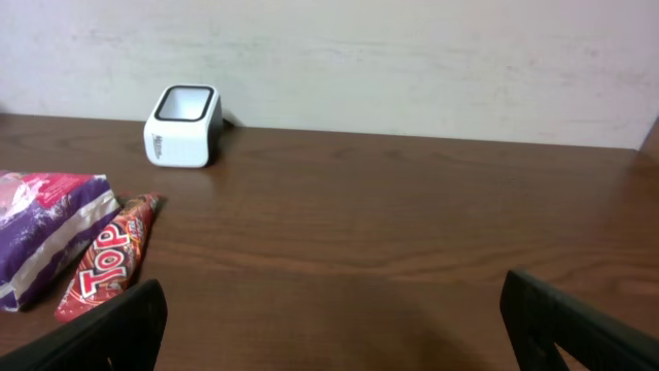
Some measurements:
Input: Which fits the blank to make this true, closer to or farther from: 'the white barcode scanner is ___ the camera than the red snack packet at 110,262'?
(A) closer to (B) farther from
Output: (B)
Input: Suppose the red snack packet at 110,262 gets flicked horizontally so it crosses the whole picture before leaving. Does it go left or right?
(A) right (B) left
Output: (A)
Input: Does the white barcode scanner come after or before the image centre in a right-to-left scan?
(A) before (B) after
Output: (B)
